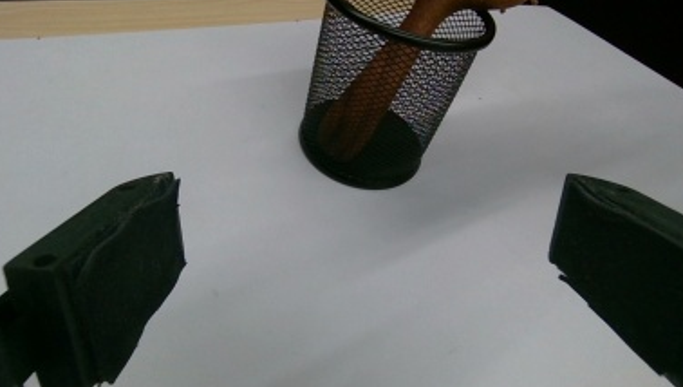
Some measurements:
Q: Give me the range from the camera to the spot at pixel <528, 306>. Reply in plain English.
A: The distance from the camera to the spot at pixel <528, 306> is 8.2 inches.
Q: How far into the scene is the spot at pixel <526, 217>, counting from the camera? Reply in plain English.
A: Along the camera's viewing axis, the spot at pixel <526, 217> is 9.9 inches out.
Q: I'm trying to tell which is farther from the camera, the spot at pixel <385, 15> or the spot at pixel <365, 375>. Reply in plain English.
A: Of the spot at pixel <385, 15> and the spot at pixel <365, 375>, the one sitting further away is the spot at pixel <385, 15>.
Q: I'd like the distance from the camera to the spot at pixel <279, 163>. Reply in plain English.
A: The estimated depth of the spot at pixel <279, 163> from the camera is 9.3 inches.
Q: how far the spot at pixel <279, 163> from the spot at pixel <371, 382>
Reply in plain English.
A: Taking depth into account, the spot at pixel <279, 163> and the spot at pixel <371, 382> are 5.2 inches apart.
